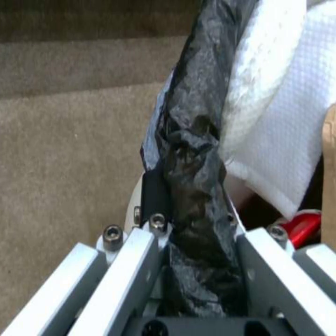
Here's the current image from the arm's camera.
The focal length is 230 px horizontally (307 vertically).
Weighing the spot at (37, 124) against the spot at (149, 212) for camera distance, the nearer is the spot at (149, 212).
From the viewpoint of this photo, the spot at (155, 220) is 10.1 cm away.
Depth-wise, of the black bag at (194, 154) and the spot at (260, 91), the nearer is the black bag at (194, 154).
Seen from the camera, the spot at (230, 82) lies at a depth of 12.4 cm.
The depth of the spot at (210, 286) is 9.1 cm.
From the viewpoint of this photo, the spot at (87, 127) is 47.3 cm away.
